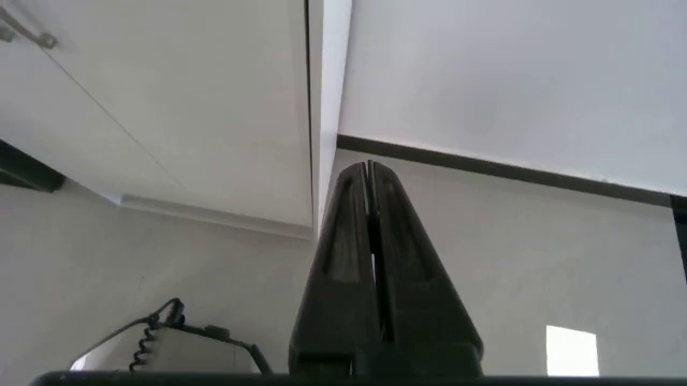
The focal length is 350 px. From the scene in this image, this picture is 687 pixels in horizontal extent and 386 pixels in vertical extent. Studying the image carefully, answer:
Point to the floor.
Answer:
(505, 247)

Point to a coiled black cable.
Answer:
[148,335]

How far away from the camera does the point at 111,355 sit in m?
0.879
